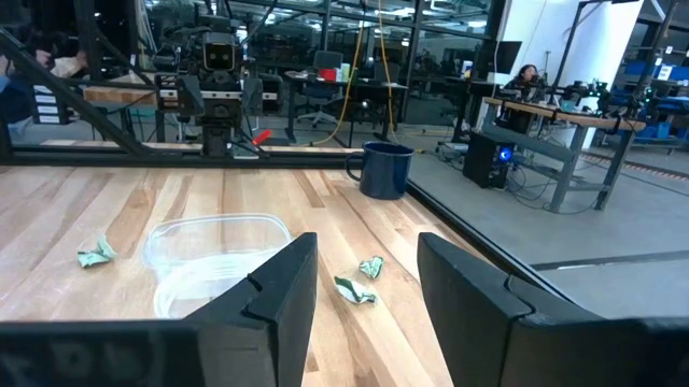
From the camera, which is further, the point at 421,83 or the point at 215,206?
the point at 421,83

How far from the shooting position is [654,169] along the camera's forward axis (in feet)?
15.852

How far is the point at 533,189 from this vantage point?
11.157ft

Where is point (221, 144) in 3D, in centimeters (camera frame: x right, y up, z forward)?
(-24.2, 9.5, 70.0)

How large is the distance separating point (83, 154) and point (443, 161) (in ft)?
12.546

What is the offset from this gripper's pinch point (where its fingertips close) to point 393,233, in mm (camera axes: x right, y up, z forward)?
(66, -44, 418)

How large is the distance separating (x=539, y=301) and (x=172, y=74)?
54.9 centimetres

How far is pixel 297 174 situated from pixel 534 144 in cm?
294.9

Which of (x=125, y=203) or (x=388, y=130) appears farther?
(x=388, y=130)

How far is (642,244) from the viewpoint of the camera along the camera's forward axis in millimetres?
2564

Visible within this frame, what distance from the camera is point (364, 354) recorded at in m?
0.307

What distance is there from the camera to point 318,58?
11.916ft

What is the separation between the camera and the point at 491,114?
3.619m

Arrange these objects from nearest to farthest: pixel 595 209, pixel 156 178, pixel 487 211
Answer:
pixel 156 178 < pixel 487 211 < pixel 595 209

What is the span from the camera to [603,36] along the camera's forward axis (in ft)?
11.999

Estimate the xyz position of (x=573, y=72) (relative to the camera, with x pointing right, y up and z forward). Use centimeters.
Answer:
(252.4, 131.0, 379.2)

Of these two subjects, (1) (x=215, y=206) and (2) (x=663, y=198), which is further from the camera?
(2) (x=663, y=198)

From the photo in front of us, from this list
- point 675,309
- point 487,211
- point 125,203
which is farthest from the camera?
point 487,211

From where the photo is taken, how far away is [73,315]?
1.013 feet

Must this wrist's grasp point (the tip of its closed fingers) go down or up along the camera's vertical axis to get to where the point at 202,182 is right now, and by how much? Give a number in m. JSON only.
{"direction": "up", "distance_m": 0.037}

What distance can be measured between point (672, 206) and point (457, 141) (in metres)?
2.193

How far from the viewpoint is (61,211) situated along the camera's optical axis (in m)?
0.478

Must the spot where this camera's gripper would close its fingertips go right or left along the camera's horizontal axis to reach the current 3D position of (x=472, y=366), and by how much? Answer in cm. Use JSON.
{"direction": "right", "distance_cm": 1.7}

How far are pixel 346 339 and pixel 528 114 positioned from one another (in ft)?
11.783

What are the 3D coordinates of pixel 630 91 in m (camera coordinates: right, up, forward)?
(2.559, 0.892, 3.078)

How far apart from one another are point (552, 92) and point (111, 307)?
13.167 feet

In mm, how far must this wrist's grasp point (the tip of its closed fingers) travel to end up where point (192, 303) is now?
294
